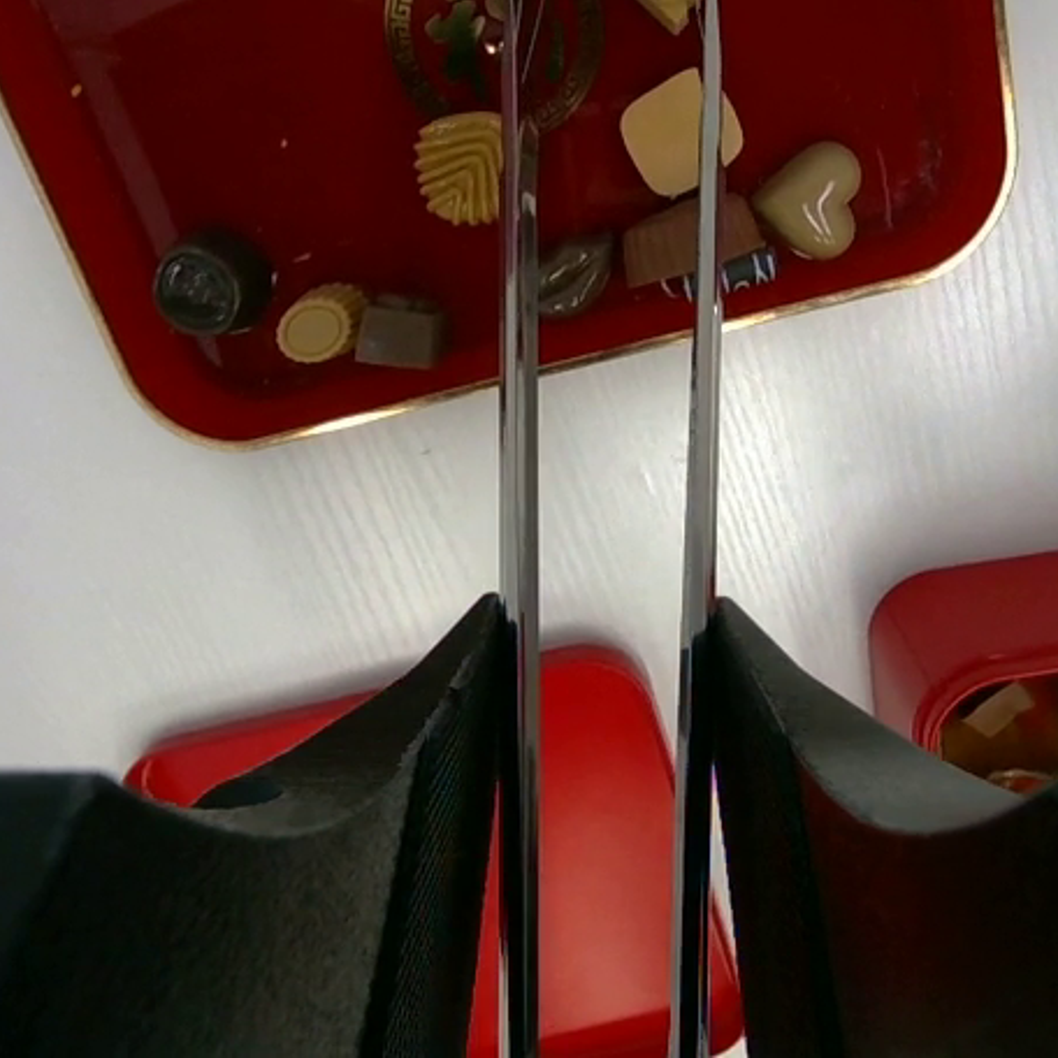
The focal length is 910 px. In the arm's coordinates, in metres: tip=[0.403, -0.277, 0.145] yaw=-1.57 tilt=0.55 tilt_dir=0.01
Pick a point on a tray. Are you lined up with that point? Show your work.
Tray: pixel (244, 89)
Where the gripper would land: (612, 432)
Error right in the picture ≈ -0.095 m
Error up in the picture ≈ 0.093 m
Picture right, in the arm's axes = (cos(yaw), sin(yaw)) = (cos(-1.57), sin(-1.57)) = (0.001, -1.000)
Picture up, in the arm's axes = (-sin(yaw), cos(yaw)) = (1.000, 0.001)
Move = error right · picture right + error up · picture up = -0.095 · (0.001, -1.000) + 0.093 · (1.000, 0.001) = (0.093, 0.095) m
Target = tip + move = (0.403, -0.277) + (0.093, 0.095) = (0.496, -0.182) m
Length of the move = √(0.093² + 0.095²) = 0.133 m
Lined up (within 0.02 m)? 0.133 ≥ 0.02, so no
